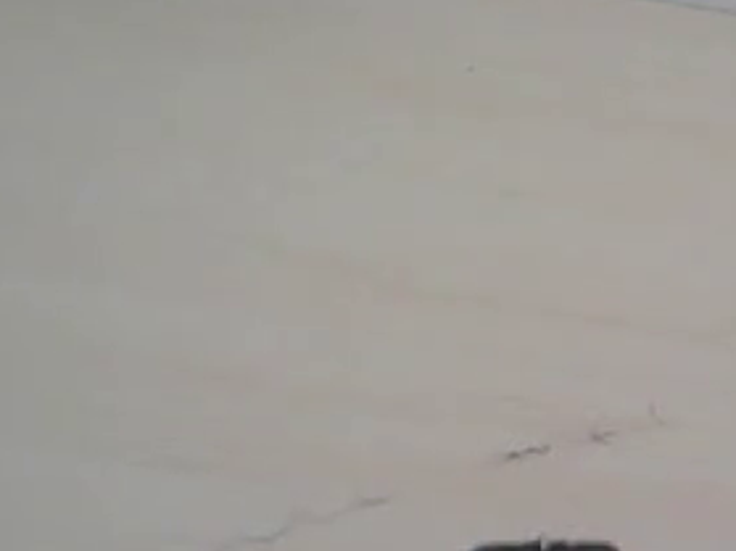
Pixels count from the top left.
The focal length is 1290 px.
please estimate depth for the point at (x=212, y=106)
Reply in plain English.
=> Its depth is about 0.538 m.
depth of the tabletop at (x=280, y=539)
Reply in plain English.
=> Its depth is about 0.351 m.
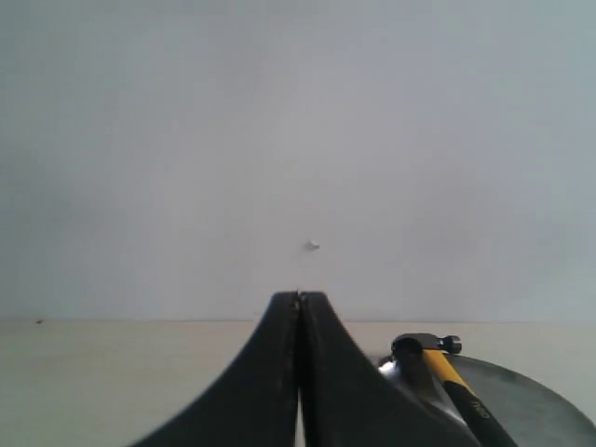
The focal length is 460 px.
please estimate depth for the hammer at (x=438, y=358)
Reply in plain English.
=> Its depth is about 0.566 m.
depth of the point at (x=563, y=76)
Reply in plain English.
=> Its depth is about 0.678 m.
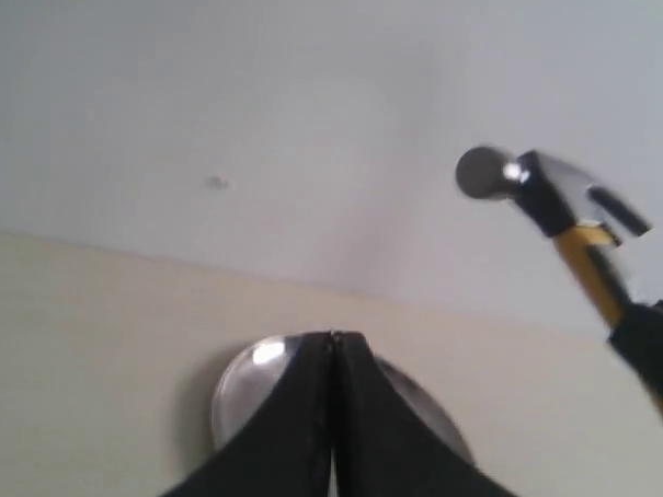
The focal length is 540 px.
please estimate depth for the plate at (x=249, y=366)
Reply in plain English.
=> Its depth is about 0.532 m.
depth of the point at (x=143, y=428)
Reply in plain English.
=> Its depth is about 0.442 m.
